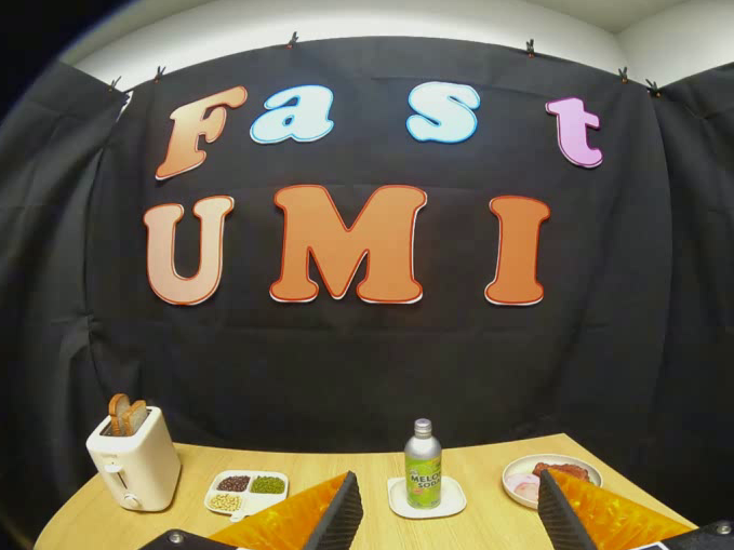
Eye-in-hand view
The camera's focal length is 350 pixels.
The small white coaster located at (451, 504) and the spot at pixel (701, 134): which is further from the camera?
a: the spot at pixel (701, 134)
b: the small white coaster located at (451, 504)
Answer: a: the spot at pixel (701, 134)
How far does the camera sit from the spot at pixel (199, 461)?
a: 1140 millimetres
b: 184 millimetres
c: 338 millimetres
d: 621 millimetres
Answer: d: 621 millimetres
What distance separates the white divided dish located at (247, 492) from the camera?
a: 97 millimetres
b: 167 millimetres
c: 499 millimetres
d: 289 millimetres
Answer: c: 499 millimetres
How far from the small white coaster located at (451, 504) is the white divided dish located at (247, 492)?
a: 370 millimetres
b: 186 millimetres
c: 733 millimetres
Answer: a: 370 millimetres
